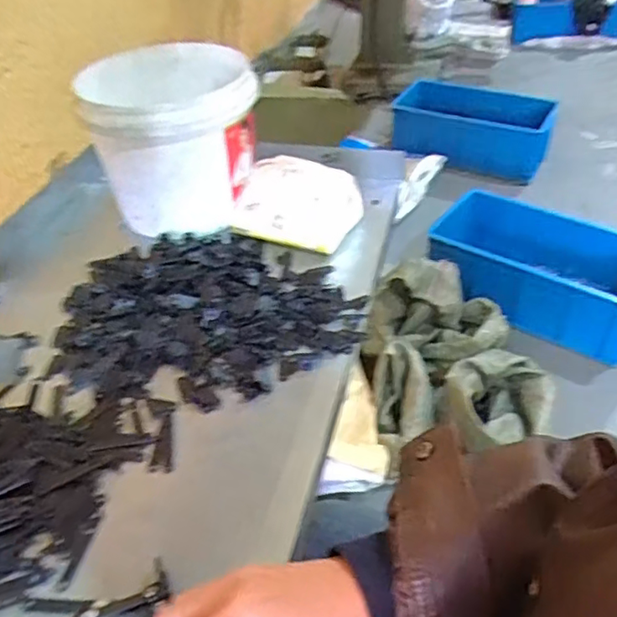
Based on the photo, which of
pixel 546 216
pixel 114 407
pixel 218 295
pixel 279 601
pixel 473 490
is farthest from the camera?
pixel 546 216

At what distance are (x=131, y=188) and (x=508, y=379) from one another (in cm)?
103.3

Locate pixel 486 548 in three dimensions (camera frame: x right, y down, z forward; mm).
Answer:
(91, 122, 304)

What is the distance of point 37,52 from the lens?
5.537 ft

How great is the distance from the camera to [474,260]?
1.592 metres

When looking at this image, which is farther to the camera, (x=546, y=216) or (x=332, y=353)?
(x=546, y=216)

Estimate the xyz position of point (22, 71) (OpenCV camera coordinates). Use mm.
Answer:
(-807, -668, 1684)

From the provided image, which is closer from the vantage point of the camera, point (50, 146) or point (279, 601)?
point (279, 601)

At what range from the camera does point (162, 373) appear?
0.507m

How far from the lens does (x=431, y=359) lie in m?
1.479

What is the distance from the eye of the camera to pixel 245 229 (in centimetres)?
64.7

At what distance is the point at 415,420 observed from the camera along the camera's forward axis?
51.24 inches

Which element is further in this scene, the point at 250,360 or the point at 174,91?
the point at 174,91

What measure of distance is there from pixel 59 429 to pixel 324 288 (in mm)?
263

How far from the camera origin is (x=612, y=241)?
64.75 inches

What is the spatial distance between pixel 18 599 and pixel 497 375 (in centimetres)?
116.1

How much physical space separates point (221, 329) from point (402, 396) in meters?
0.911

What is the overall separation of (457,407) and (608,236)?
735 mm

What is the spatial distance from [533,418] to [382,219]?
853 millimetres

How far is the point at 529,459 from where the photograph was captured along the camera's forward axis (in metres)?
0.354

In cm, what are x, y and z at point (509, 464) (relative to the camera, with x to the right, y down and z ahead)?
(11.8, 9.2, 35.1)

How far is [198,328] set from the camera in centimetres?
53.7

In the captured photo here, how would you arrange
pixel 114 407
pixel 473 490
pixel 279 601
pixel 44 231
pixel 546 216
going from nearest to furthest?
pixel 279 601 < pixel 473 490 < pixel 114 407 < pixel 44 231 < pixel 546 216
